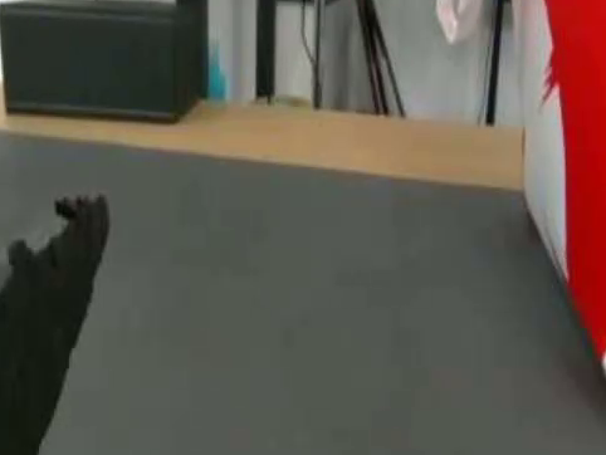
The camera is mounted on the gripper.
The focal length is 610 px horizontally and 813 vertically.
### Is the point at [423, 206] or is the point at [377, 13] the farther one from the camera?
the point at [377, 13]

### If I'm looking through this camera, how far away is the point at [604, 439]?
11 inches

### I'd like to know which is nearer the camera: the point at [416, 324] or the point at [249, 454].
the point at [249, 454]

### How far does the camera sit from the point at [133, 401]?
11 inches

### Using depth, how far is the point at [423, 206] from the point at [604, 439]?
10 inches

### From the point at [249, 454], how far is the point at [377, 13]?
112 inches

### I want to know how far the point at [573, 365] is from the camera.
12 inches

